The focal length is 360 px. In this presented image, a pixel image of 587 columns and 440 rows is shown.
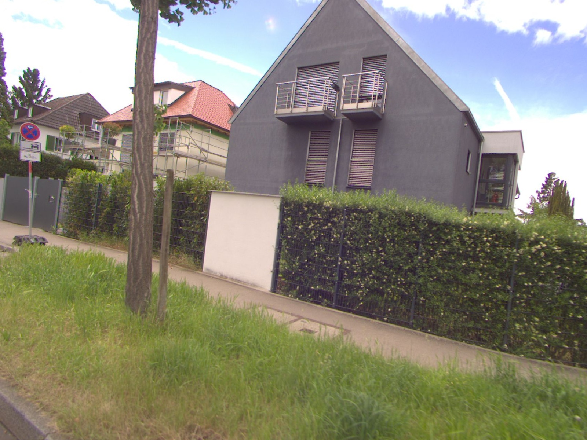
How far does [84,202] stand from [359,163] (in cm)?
950

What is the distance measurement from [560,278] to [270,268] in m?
4.68

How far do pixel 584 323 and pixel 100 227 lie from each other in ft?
37.8

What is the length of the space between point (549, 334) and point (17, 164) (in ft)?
70.2

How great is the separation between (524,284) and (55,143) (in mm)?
38907

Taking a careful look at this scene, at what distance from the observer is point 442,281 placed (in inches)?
213

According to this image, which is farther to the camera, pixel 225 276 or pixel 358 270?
pixel 225 276

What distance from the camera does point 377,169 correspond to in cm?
1376

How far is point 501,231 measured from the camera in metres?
5.03

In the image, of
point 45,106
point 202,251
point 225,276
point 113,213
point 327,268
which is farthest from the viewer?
point 45,106

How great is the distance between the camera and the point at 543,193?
48036mm

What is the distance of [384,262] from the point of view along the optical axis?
5737 millimetres

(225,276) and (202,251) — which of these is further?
(202,251)

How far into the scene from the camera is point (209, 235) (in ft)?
25.9

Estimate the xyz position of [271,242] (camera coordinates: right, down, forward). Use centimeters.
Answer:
(-41, 42, 695)

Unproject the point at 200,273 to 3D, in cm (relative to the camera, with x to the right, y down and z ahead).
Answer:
(-196, 110, 776)

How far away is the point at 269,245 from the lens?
22.9 feet

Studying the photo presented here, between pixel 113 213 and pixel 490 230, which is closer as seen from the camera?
pixel 490 230

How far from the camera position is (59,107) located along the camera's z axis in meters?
35.7

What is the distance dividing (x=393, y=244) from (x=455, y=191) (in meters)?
7.88

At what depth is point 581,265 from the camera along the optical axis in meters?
4.84

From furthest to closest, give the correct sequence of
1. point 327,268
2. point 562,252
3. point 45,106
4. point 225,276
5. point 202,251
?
point 45,106 > point 202,251 > point 225,276 > point 327,268 > point 562,252

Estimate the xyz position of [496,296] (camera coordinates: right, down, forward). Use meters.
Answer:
(2.93, 1.06, 5.01)
